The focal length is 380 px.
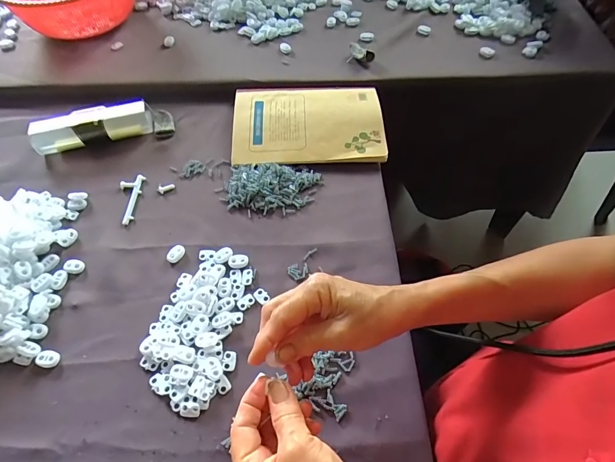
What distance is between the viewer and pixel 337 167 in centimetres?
50.8

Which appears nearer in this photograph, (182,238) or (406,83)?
(182,238)

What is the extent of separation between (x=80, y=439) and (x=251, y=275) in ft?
0.71

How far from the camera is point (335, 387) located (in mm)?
361

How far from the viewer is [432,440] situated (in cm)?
34.0

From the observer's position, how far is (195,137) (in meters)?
0.54

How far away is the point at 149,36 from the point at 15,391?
1.866 feet

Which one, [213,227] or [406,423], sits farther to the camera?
[213,227]

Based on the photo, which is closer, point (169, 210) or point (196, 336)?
point (196, 336)

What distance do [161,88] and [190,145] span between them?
0.12 meters

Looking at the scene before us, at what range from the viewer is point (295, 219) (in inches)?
18.31

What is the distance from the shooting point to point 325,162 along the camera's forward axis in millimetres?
509

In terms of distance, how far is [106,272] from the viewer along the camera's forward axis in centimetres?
42.9

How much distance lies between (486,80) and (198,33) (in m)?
0.49

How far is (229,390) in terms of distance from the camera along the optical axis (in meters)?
0.36

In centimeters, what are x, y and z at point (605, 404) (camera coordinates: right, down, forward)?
(18.3, 10.6, 23.1)

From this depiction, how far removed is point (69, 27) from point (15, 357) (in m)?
0.58

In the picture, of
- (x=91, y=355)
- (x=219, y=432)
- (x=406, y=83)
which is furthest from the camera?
(x=406, y=83)

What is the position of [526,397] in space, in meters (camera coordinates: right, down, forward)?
(0.172, 0.131, 0.297)

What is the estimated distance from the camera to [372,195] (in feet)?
1.57

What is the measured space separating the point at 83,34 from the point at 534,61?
757 mm

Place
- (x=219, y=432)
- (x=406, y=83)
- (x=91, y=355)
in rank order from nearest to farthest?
(x=219, y=432)
(x=91, y=355)
(x=406, y=83)

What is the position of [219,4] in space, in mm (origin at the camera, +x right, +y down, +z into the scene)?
(-158, -405, 675)
